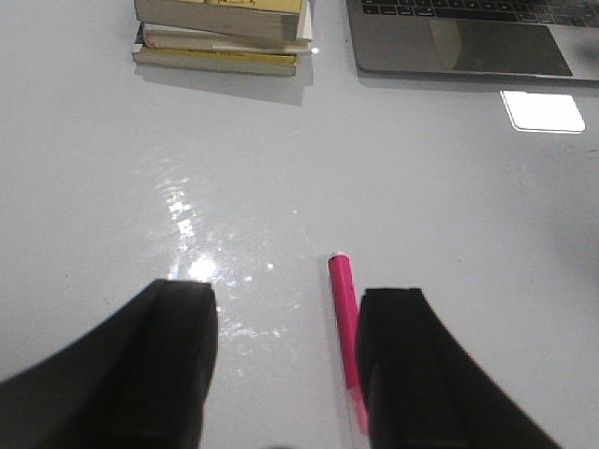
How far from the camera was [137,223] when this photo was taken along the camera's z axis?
0.39 meters

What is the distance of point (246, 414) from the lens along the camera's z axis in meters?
0.33

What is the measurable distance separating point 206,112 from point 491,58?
0.29 metres

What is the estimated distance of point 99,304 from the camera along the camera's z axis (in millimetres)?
353

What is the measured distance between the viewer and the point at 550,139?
49.1cm

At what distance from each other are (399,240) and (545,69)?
0.894ft

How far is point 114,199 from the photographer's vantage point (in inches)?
15.84

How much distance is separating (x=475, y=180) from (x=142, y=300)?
1.298ft

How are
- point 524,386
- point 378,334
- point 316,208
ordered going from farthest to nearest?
point 316,208, point 524,386, point 378,334

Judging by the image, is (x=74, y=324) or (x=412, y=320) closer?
(x=412, y=320)

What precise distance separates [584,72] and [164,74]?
421 mm

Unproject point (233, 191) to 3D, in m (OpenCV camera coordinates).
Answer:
(-0.053, -0.026, 0.418)

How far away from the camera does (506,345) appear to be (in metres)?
0.37

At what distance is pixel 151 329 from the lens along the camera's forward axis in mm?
97

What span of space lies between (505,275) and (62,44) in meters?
0.44

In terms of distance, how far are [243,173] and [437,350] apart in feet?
1.14

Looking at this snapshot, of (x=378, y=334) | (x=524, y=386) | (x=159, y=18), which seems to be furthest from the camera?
(x=159, y=18)

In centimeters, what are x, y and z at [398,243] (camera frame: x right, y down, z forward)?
(7.6, 1.4, 40.7)

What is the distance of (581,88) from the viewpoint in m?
0.54

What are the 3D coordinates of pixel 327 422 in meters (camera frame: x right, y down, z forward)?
(0.017, 0.120, 0.327)

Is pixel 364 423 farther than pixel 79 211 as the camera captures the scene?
No

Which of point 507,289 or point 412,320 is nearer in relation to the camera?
point 412,320

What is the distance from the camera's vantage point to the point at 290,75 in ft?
1.65
